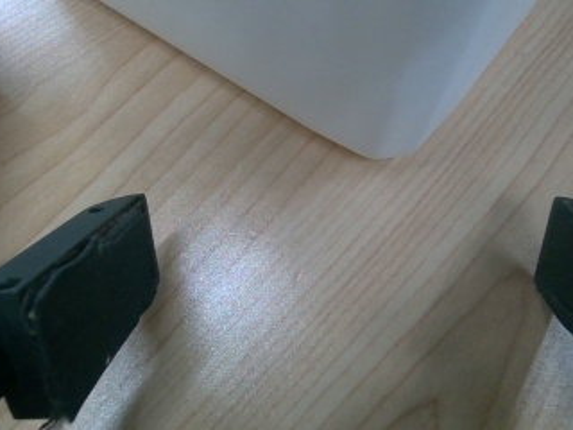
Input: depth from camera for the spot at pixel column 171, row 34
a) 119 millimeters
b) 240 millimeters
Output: a
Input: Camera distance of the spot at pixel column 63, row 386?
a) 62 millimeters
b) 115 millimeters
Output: a
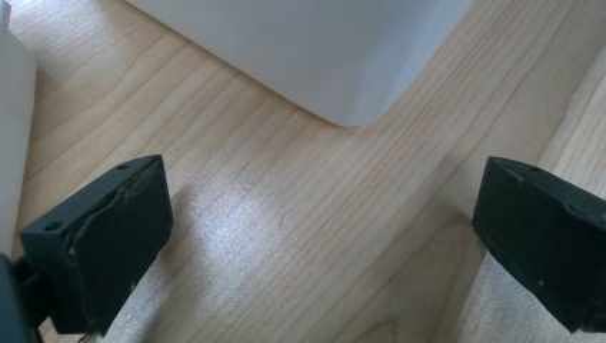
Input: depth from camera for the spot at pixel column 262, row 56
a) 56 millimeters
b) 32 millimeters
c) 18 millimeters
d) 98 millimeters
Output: d
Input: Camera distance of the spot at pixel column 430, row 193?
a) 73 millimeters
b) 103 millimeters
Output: b
